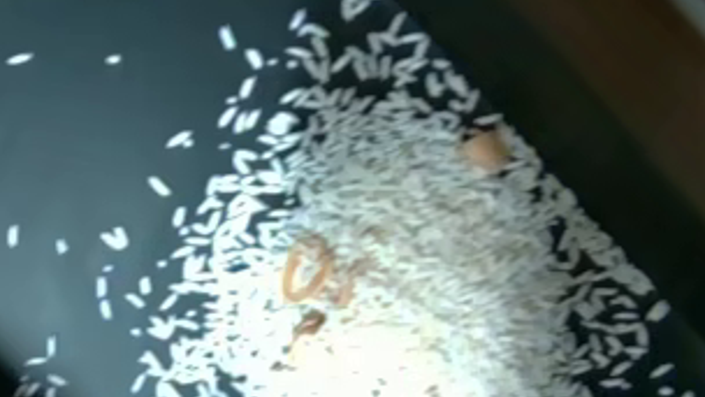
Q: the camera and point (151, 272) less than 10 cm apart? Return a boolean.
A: false
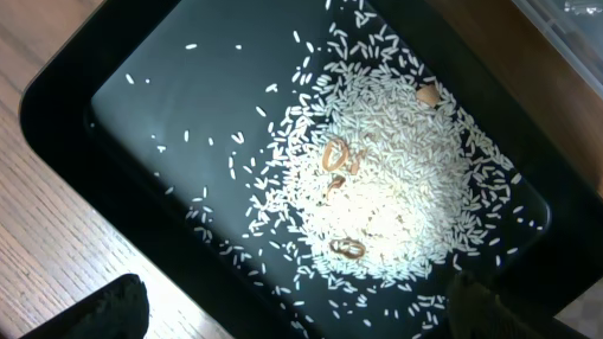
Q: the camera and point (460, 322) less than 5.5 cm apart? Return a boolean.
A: false
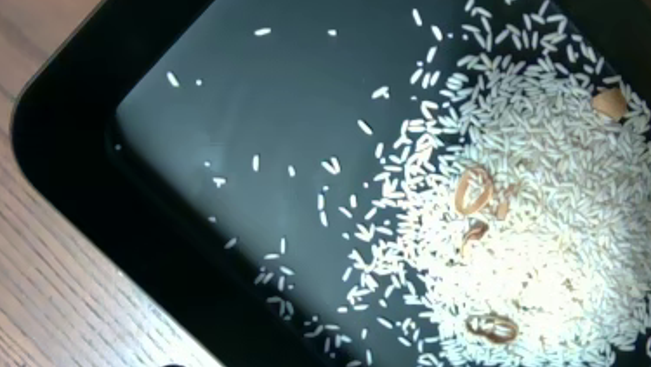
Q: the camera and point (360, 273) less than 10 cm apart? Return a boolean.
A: false
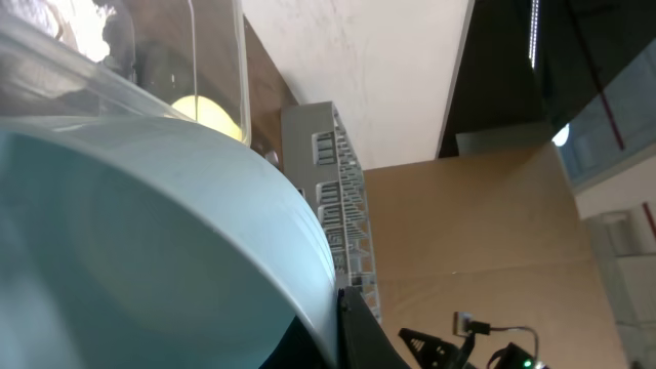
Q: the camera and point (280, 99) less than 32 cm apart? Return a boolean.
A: false
